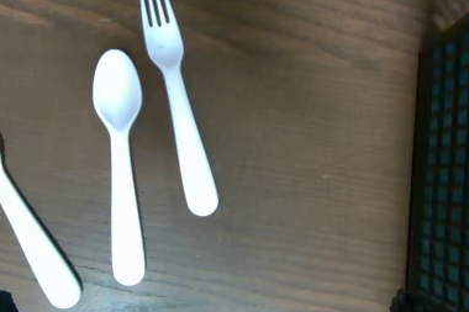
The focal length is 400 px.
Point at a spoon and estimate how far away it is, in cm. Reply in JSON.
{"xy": [117, 84], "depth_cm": 27.4}
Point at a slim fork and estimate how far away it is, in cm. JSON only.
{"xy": [159, 21], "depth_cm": 28.1}
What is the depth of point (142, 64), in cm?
28.4
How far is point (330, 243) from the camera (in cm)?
29.2
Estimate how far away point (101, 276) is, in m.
0.278
